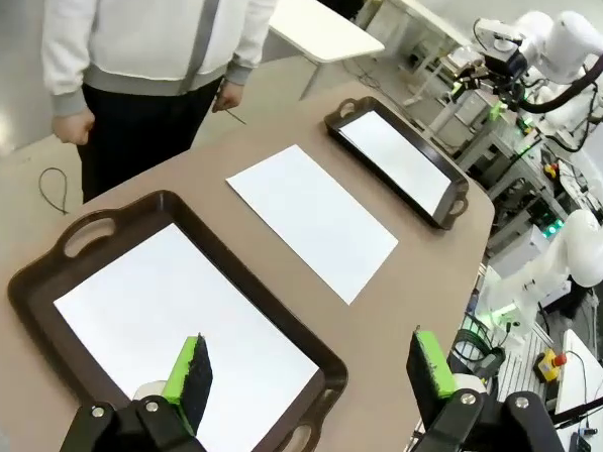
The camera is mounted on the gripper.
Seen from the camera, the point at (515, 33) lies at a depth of 55.8 cm.
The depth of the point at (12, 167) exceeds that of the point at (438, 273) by 58.8 cm.
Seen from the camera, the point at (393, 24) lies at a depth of 346.1 cm.
